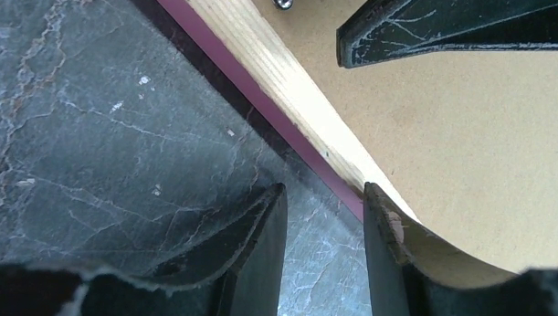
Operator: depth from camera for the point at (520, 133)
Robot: Depth: 22.3 centimetres.
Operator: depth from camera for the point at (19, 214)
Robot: Depth: 11.4 centimetres.
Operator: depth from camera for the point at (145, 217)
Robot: Depth: 13.1 centimetres.
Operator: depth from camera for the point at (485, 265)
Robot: Depth: 7.2 centimetres.
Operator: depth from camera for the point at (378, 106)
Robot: Depth: 15.9 centimetres.
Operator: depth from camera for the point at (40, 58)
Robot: Depth: 10.9 centimetres.
